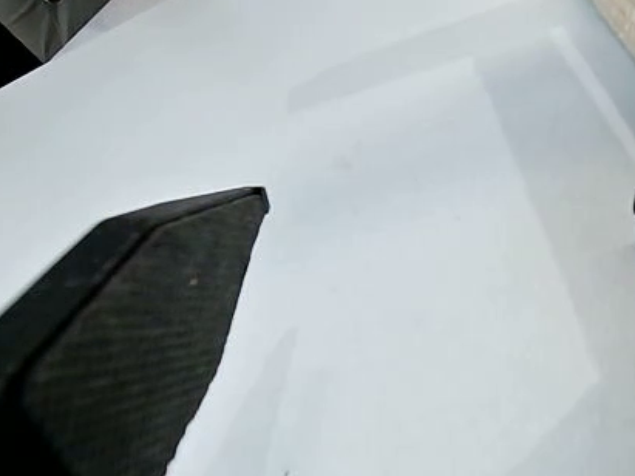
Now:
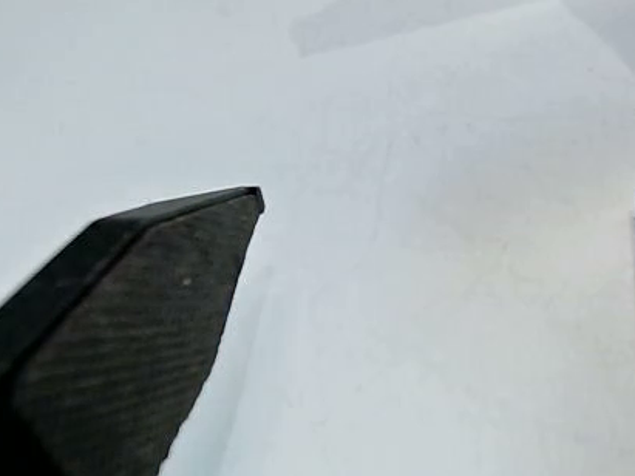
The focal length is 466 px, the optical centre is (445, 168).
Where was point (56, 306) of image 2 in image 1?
on the gripper
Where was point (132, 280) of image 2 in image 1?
on the gripper
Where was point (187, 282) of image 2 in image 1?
on the gripper
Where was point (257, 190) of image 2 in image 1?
on the gripper
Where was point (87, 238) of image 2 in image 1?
on the gripper
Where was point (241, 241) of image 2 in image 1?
on the gripper
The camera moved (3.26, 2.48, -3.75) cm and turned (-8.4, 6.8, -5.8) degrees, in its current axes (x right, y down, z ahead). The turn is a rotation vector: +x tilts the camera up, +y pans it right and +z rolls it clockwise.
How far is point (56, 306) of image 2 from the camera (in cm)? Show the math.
Same point in image 1: it moves with the camera, so can't triangulate
Estimated depth ≈ 5.4 cm
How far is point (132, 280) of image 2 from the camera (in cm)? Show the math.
Same point in image 1: it moves with the camera, so can't triangulate
Estimated depth ≈ 6.2 cm
